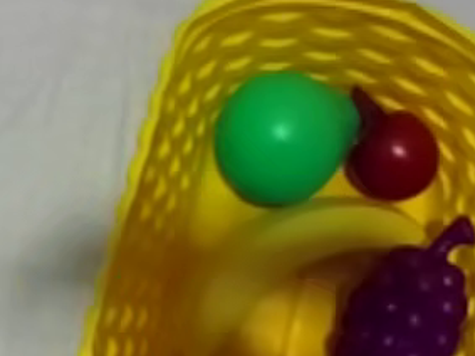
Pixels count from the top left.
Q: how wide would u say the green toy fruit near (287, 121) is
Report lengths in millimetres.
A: About 59 millimetres.
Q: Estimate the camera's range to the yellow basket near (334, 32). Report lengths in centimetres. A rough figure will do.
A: Estimated at 28 centimetres.
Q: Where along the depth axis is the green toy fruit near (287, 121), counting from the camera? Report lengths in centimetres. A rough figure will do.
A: Maybe 29 centimetres.
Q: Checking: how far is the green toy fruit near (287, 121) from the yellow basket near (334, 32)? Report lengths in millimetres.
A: approx 46 millimetres
